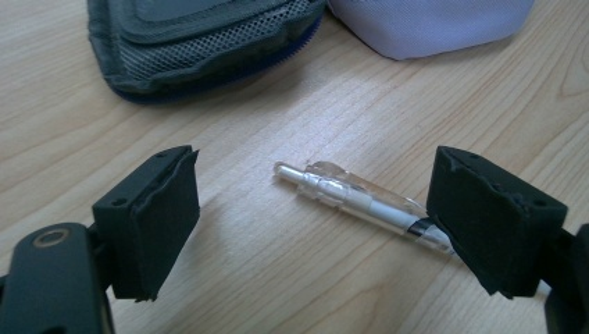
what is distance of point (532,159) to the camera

0.138 m

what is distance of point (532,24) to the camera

0.175 m

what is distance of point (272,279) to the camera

0.108 m

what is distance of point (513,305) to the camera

0.111 m

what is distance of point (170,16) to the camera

0.124 m

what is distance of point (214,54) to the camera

0.113 m

